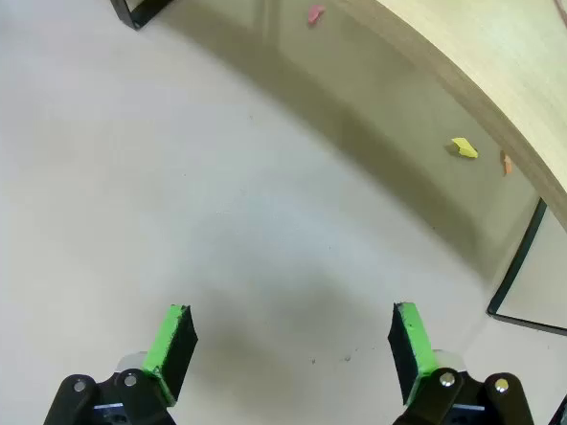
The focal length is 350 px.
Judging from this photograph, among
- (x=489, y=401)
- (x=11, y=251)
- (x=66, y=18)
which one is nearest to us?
(x=489, y=401)

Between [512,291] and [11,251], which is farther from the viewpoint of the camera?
[512,291]

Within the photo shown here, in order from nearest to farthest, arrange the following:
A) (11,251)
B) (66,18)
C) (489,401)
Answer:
(489,401)
(11,251)
(66,18)

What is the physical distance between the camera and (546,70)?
0.325 feet

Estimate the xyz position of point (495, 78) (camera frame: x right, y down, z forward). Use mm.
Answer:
(72, -45, 95)

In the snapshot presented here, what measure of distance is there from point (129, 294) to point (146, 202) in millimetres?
68

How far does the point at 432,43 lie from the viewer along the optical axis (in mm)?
95

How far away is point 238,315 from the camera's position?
23.5cm

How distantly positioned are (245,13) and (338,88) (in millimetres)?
103

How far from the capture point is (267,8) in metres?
0.262

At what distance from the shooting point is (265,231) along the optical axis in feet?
0.798

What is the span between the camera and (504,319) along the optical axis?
25.4cm

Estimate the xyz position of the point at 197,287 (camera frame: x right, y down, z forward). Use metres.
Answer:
(-0.060, 0.053, 0.234)

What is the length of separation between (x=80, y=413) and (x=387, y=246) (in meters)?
0.227

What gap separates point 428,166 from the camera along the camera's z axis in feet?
0.863

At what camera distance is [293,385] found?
0.234 meters

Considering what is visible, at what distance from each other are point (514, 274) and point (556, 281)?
0.072m

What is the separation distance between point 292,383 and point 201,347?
0.072m

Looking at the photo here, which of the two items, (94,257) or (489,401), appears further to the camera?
(94,257)

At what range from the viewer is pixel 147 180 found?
23.7cm

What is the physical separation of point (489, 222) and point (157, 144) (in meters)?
0.281

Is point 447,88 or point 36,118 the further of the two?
point 36,118

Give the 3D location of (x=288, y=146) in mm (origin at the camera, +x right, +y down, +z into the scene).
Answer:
(4, -48, 251)
